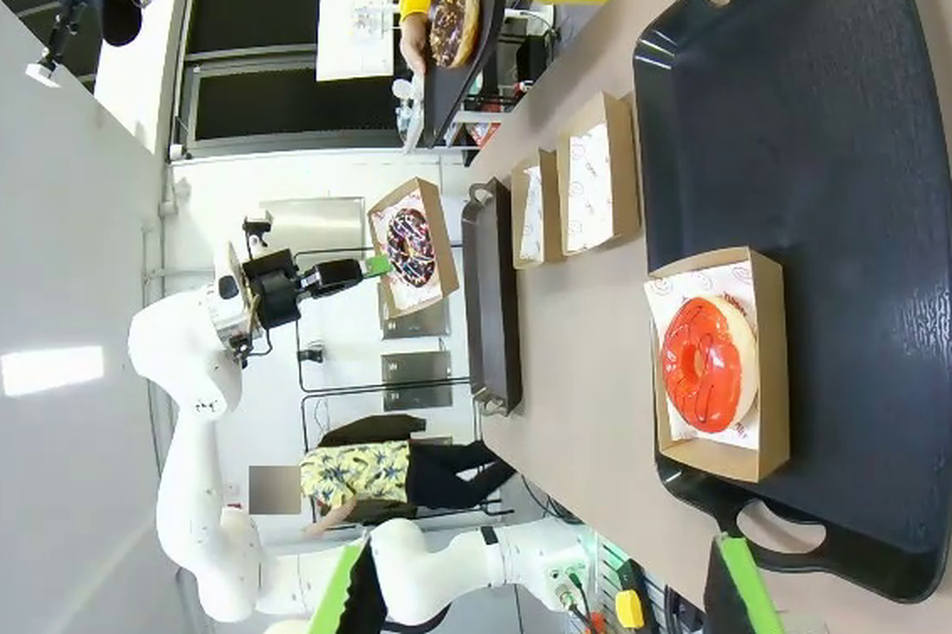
Q: How long is the donut box at <406, 221> at its longest point in centimeters? A rough figure will do.
A: I'd guess 14 cm.
Q: What's the distance to the donut box at <406, 221> from the camera position in centimeters? A rough figure will do.
A: It's about 67 cm away.
Q: So which is further, the black tray at <788, 106> or the red donut at <708, 342>?
A: The more distant is the red donut.
Q: Tell me the distance between the red donut at <708, 342> and the black tray at <788, 106>. Use centimeters. A rough figure will do.
A: 16 cm
